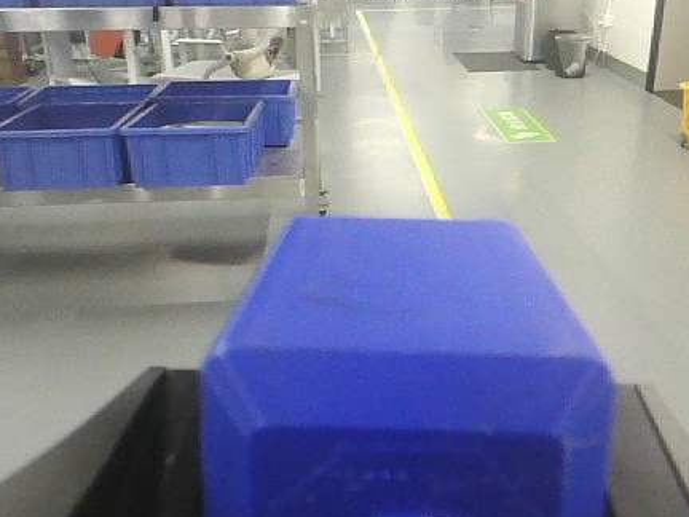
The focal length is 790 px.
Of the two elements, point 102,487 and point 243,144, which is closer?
point 102,487

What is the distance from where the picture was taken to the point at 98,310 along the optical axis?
2389 mm

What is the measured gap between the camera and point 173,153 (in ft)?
6.75

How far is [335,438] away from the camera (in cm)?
7.5

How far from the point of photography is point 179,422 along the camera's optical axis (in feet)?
0.33

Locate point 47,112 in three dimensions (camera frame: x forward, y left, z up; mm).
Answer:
(2342, 858, 423)

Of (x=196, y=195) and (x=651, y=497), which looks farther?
(x=196, y=195)

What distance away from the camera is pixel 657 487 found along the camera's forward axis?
0.09 m

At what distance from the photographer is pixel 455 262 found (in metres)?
0.10

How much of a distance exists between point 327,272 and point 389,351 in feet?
0.07

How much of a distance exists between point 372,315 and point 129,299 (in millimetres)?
2452

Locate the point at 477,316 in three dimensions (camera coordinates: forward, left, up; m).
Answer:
(0.086, -0.015, -0.006)

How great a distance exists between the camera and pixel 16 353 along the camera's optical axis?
218.7 centimetres

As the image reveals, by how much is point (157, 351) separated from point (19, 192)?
0.54 m

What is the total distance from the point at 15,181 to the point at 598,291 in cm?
175.7

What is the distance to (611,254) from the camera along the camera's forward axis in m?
2.81

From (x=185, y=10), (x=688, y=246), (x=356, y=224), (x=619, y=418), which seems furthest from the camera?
(x=688, y=246)

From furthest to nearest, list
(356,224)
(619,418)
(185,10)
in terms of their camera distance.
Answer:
(185,10) → (356,224) → (619,418)

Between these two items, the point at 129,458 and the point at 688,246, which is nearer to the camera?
the point at 129,458

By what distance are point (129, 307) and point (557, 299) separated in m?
2.40

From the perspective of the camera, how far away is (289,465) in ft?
0.25

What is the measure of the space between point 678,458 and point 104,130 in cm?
227.3

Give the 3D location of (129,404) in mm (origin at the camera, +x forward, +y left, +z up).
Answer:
(97, 26, -18)
